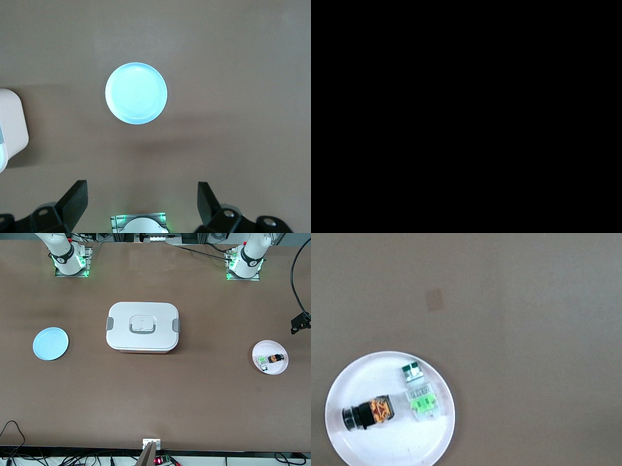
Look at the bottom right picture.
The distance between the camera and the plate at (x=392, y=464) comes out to fifty-three centimetres.
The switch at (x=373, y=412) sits fifty centimetres from the camera.
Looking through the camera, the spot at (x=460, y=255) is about fifty-four centimetres away.
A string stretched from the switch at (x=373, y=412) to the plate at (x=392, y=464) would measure nine centimetres.
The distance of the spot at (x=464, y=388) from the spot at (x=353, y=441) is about eighteen centimetres.
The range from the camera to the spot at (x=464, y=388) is fifty-four centimetres.
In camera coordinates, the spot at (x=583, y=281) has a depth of fifty-four centimetres.
